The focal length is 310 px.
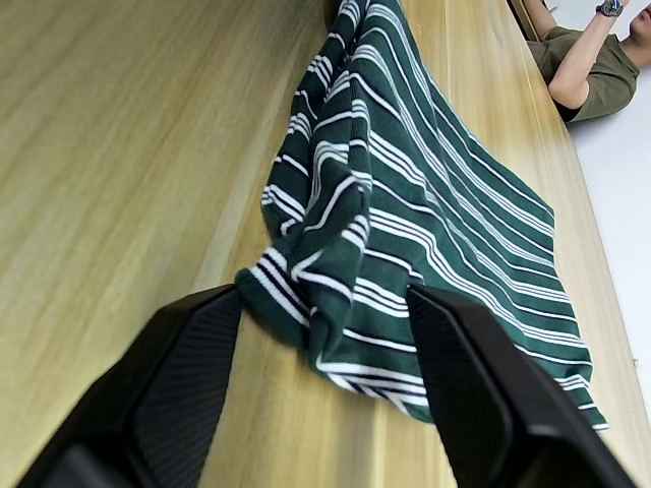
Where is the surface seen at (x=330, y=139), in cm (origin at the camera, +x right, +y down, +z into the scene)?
(0.2, -4.9, 12.4)

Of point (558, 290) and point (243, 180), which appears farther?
point (558, 290)

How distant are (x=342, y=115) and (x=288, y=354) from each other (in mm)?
97

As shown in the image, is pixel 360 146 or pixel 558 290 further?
pixel 558 290

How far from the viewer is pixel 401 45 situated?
182 millimetres

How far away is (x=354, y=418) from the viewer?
12.2 cm

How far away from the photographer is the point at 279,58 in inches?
5.92

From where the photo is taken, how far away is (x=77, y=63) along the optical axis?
9.2 centimetres

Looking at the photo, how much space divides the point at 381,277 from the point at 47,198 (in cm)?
11.4

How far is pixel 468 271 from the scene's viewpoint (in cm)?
19.7

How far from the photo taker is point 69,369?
0.07 metres

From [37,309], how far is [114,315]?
0.02 m

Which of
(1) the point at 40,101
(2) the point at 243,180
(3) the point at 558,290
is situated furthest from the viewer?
(3) the point at 558,290

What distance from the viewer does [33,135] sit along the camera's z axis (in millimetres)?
81

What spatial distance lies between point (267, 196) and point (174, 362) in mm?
77

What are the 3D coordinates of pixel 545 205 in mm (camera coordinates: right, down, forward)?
(226, -58, 317)

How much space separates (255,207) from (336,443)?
0.09 meters

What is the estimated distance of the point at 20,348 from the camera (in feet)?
0.23

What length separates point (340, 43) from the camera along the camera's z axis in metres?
0.16

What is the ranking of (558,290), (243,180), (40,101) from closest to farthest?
(40,101), (243,180), (558,290)

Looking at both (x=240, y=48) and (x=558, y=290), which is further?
(x=558, y=290)

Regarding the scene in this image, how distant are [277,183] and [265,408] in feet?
0.27

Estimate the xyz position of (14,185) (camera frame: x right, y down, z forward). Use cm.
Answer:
(-7.7, -1.9, 7.6)
